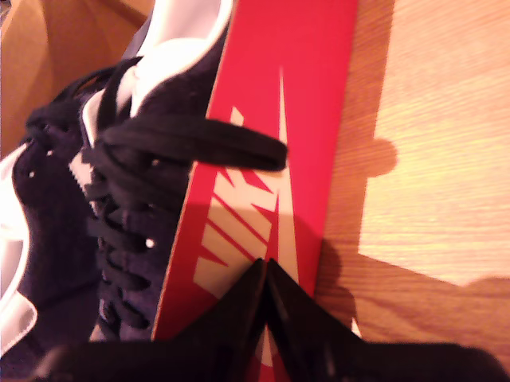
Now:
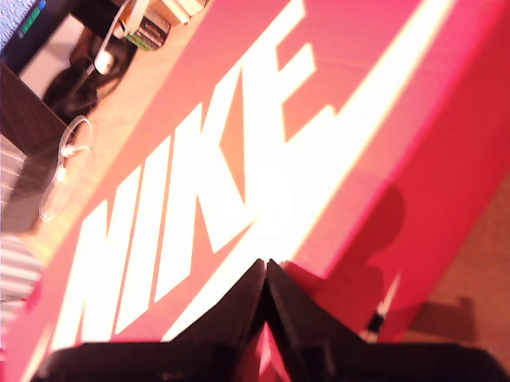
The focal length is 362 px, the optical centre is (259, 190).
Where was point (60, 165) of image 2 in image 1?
out of view
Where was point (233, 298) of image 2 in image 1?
on the gripper
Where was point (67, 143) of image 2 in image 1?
out of view
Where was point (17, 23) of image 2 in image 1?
out of view
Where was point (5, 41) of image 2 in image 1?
out of view
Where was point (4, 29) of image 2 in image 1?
out of view
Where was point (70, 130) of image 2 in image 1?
out of view
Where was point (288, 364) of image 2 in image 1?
on the gripper
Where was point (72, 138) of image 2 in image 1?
out of view
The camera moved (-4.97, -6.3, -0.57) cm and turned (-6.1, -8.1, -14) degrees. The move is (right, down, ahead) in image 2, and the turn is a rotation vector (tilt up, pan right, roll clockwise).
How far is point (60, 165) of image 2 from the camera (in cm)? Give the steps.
Same point in image 1: out of view, so can't triangulate
Depth by eye ≈ 72.8 cm
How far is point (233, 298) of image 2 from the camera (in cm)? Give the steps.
Same point in image 1: it moves with the camera, so can't triangulate
Depth by eye ≈ 9.9 cm
